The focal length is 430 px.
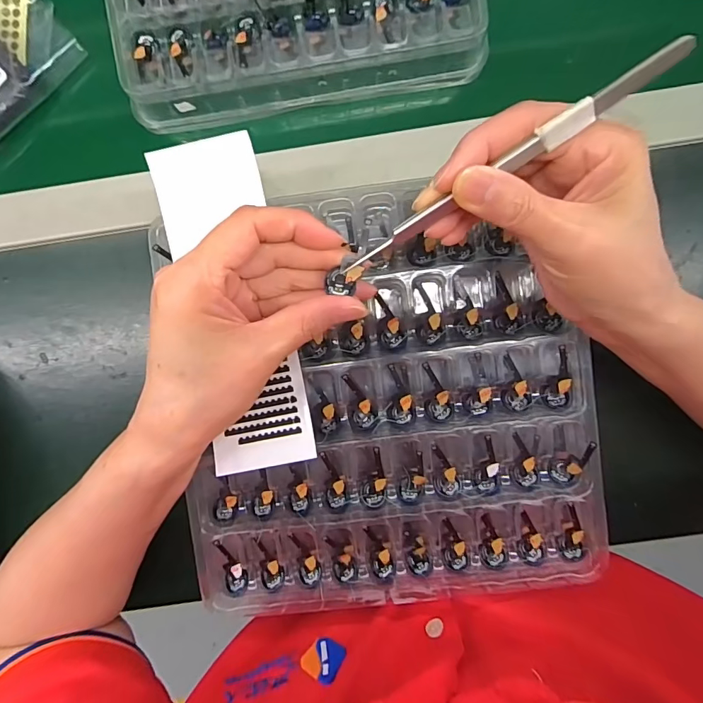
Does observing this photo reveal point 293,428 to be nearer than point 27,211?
Yes

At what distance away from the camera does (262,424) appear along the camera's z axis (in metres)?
0.26

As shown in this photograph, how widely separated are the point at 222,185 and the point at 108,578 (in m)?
0.26

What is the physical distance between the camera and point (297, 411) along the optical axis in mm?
260

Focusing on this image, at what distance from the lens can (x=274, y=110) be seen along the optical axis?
0.33m

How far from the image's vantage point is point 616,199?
0.18 metres

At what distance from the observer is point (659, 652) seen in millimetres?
225

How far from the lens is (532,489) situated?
27.7cm

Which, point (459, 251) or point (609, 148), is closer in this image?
point (609, 148)

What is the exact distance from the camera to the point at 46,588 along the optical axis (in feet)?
0.83

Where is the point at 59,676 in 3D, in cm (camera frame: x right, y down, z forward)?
(-16.5, 18.3, 24.4)

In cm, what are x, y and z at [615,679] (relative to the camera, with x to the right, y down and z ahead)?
(13.7, 17.0, 22.6)

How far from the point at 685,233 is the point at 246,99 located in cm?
34.5

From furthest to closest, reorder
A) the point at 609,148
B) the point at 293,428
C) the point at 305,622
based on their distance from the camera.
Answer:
the point at 305,622 > the point at 293,428 > the point at 609,148

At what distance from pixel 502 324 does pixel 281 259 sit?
0.15 metres

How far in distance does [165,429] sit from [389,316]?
14.3cm

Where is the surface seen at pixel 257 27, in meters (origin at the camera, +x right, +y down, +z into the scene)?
(-0.066, -0.227, 0.305)

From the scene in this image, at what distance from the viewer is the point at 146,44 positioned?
0.31m

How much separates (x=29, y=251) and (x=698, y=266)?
0.51 m

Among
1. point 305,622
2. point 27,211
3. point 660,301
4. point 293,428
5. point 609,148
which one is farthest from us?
point 27,211

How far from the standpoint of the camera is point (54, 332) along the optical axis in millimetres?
340

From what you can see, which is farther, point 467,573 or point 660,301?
point 467,573

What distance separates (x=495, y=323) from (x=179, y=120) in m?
0.27
